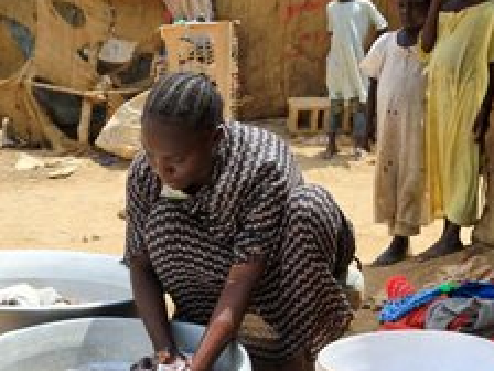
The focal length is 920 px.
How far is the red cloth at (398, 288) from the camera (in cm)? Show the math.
Endpoints: (385, 288), (415, 288)
Actual size ≈ 11.3 cm
Size in pixels = 415 - 385 = 30 px
Distance = focal length * actual size / size in pixels = 920 * 11.3 / 30 = 346.5 cm
